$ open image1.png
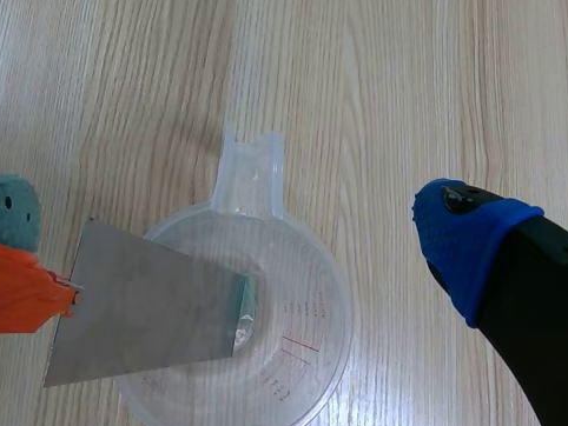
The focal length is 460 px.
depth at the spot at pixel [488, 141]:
12.6 in
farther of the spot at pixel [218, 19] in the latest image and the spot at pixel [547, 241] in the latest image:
the spot at pixel [218, 19] in the latest image
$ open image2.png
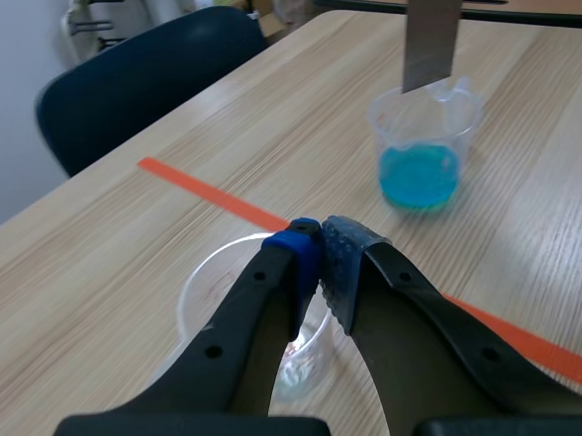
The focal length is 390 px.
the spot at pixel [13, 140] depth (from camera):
69.2 in
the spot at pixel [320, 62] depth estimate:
24.7 in
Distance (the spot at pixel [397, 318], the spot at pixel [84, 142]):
24.1 in
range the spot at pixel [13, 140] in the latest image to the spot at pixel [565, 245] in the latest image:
83.1 in
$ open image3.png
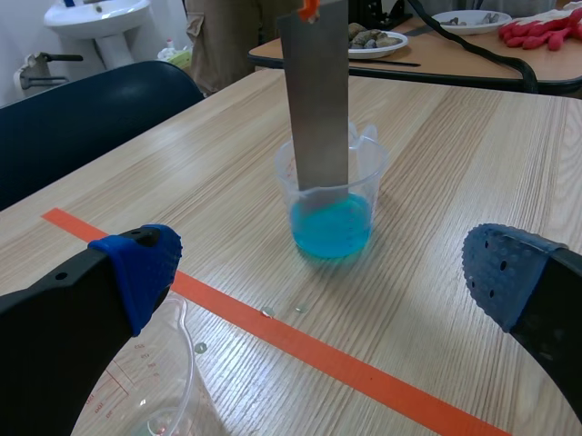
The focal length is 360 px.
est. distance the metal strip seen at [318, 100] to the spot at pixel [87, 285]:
7.3 in
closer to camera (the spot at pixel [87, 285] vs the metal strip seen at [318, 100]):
the spot at pixel [87, 285]
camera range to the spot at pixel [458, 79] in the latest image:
24.1 in
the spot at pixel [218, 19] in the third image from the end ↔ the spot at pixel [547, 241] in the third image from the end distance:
10.4 in
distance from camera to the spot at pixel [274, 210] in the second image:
15.9 in
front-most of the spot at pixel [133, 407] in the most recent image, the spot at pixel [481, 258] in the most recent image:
the spot at pixel [481, 258] in the most recent image
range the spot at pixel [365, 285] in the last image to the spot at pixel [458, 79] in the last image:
19.3 in
